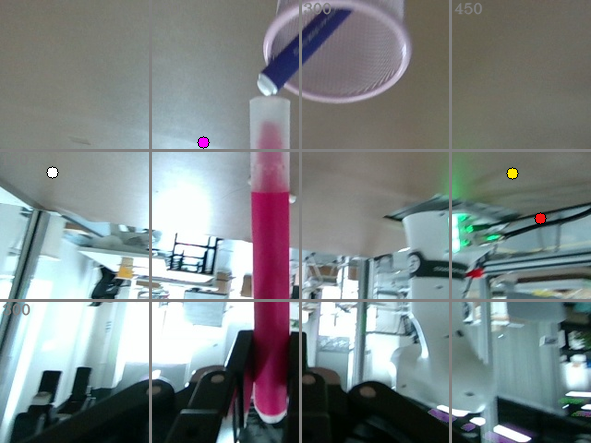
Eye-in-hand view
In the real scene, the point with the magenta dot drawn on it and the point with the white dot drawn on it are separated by 0.435 m, point to point.
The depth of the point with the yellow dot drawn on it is 0.579 m.
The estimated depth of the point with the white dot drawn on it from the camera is 0.767 m.
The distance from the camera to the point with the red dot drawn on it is 0.772 m.
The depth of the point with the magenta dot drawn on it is 0.563 m.
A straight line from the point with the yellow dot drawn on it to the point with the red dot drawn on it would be 0.273 m long.
